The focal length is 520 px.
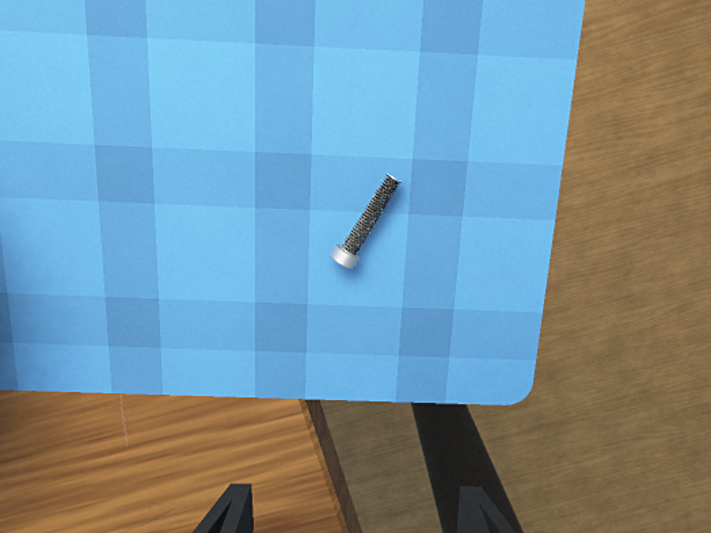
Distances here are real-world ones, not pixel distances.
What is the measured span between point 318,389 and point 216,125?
98mm

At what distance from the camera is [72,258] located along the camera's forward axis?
0.173 metres

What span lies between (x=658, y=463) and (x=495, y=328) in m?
1.411

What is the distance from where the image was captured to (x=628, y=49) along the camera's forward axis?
1053 millimetres

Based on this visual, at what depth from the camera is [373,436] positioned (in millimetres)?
1270

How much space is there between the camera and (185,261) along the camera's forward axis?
174mm

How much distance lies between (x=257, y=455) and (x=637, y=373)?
50.40 inches

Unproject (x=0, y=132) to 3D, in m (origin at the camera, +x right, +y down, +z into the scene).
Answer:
(-0.113, -0.043, 0.162)

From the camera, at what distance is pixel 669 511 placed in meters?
1.346

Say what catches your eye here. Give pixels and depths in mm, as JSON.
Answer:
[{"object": "bolt", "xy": [364, 225], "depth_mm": 166}]

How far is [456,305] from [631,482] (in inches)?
55.96

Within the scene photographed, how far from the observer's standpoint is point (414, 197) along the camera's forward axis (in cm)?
17.0

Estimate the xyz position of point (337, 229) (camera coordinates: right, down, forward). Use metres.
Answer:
(-0.006, -0.012, 0.173)

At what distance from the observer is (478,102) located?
0.163 m

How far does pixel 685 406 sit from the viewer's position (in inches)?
49.94
